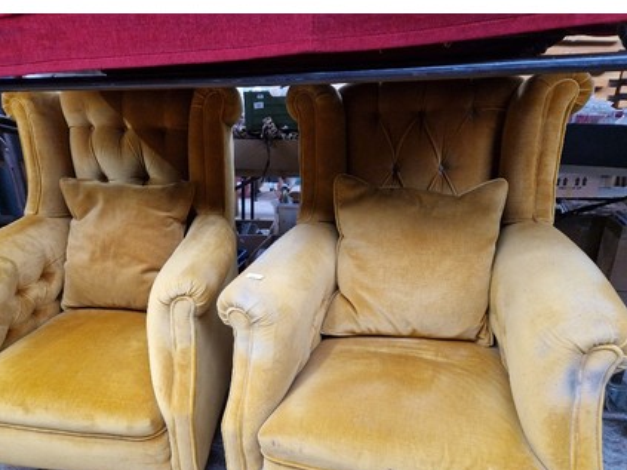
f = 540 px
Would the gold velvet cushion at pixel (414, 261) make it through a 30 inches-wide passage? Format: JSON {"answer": true}
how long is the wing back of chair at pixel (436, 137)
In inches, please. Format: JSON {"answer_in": 27.7}
